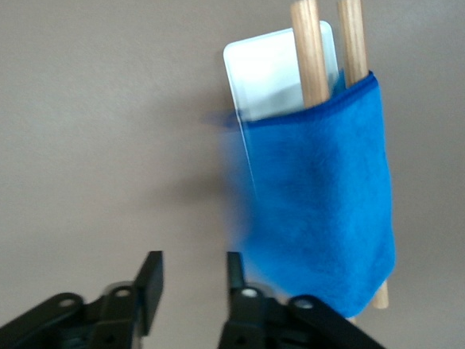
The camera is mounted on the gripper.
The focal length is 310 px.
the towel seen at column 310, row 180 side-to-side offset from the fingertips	right 7.4 centimetres
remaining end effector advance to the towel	4.4 centimetres
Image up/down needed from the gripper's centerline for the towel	up
